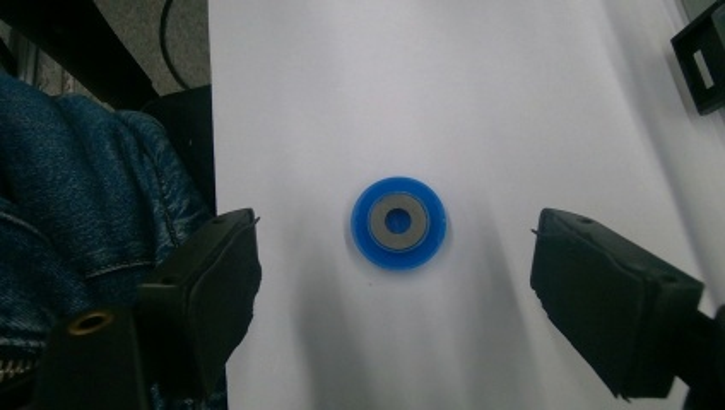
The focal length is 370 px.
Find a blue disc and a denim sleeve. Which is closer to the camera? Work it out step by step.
Blue disc: pixel (399, 231), depth ≈ 11.5 cm
Denim sleeve: pixel (101, 204), depth ≈ 18.5 cm
Depths: 11.5 < 18.5
Answer: blue disc
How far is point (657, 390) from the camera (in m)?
0.062
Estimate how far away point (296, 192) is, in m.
0.127
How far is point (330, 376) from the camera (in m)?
0.112
